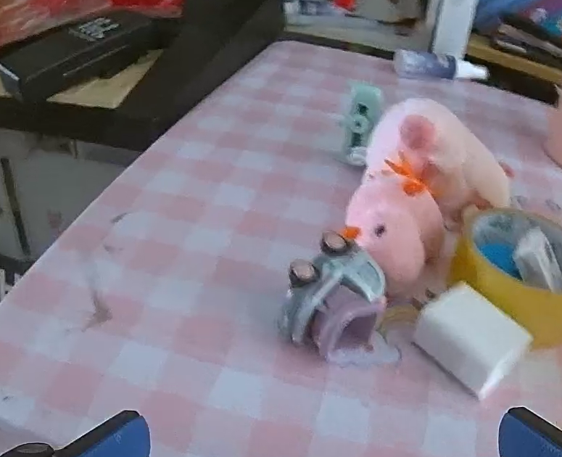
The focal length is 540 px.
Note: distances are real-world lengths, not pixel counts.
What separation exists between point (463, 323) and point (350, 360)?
6.3 cm

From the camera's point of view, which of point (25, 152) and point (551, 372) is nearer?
point (551, 372)

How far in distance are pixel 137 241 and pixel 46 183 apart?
84.0cm

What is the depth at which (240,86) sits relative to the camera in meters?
0.551

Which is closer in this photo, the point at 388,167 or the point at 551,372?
the point at 551,372

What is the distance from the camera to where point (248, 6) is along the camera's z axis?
616 millimetres

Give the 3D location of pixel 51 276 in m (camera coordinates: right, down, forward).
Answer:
(-0.140, 0.026, 0.309)

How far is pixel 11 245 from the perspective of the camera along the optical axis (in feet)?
3.866

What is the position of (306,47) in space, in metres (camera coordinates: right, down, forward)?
(0.029, -0.234, 0.672)

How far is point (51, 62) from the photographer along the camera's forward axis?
46.5cm

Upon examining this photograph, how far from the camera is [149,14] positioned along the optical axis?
1.905ft

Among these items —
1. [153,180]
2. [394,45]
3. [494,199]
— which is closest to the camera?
[494,199]

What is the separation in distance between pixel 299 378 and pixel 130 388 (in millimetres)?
85

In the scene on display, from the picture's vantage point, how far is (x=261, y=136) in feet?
1.529

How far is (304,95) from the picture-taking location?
545 millimetres

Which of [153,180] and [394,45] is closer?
[153,180]

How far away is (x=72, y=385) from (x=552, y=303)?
26.0cm

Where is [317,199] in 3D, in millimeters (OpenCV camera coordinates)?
(27, -21, 394)

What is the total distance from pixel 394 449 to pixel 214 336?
0.110 metres

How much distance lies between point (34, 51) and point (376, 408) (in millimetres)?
456

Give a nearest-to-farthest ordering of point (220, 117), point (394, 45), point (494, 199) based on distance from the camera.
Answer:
point (494, 199) → point (220, 117) → point (394, 45)

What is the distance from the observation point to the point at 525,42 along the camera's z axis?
64.2 centimetres

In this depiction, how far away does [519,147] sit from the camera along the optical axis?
1.664 feet
